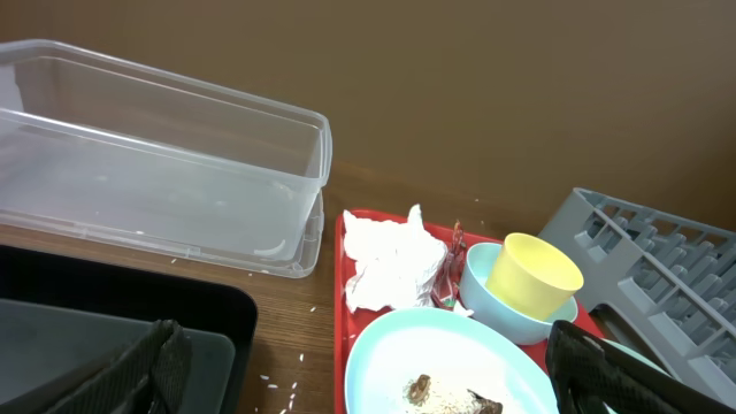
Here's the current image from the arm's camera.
Counting only the direction the gripper points, the black tray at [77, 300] is ahead of the jaw tips by 132 mm.
The left/right displacement of the light blue bowl at [420, 340] relative to the tool tip is 45 mm to the right.
In the photo, the black tray is found to the left of the gripper.
In the tool frame, the up-or-down offset from the tool line to the light blue bowl at [420, 340] is 174 mm down.
The approach-axis offset between the TCP and the light blue bowl at [420, 340] is 169 mm.
